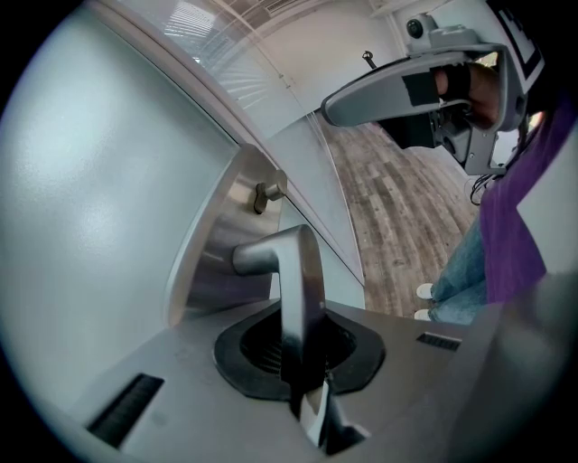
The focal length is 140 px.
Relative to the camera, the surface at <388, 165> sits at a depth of 121 centimeters.
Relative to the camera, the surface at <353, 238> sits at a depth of 107 centimeters.
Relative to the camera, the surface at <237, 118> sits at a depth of 13 centimeters.
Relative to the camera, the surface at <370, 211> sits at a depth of 110 centimeters.
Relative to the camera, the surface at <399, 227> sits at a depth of 89 centimeters.
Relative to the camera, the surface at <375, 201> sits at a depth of 112 centimeters.
